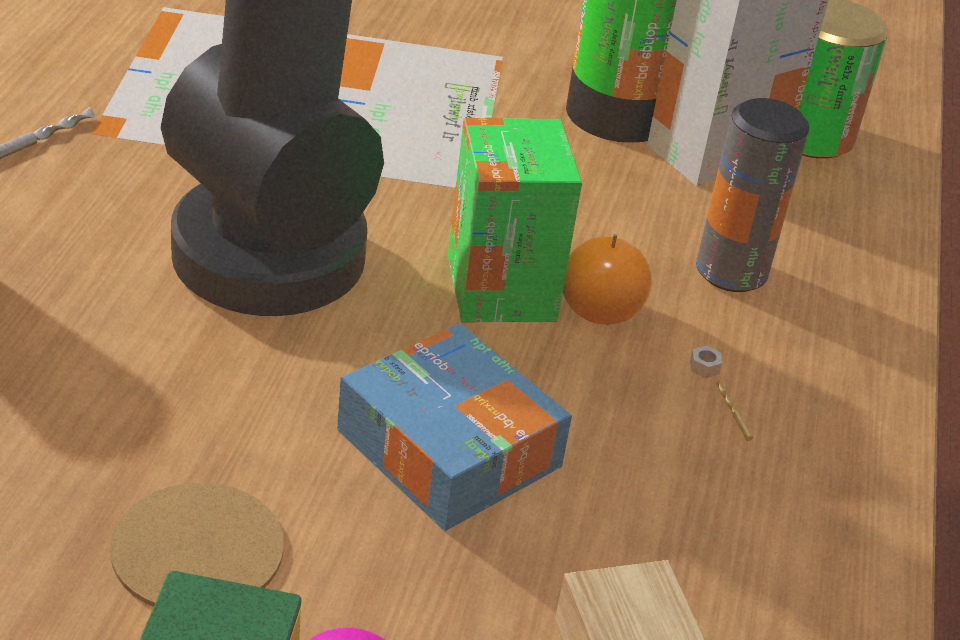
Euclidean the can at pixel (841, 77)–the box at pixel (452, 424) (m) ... 0.50
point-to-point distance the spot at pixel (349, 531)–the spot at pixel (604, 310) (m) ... 0.25
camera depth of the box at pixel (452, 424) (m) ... 0.92
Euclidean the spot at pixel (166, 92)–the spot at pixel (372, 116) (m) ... 0.17
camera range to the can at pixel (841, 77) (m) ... 1.22
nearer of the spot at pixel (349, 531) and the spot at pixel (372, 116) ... spot at pixel (349, 531)
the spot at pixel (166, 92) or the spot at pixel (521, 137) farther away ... spot at pixel (166, 92)
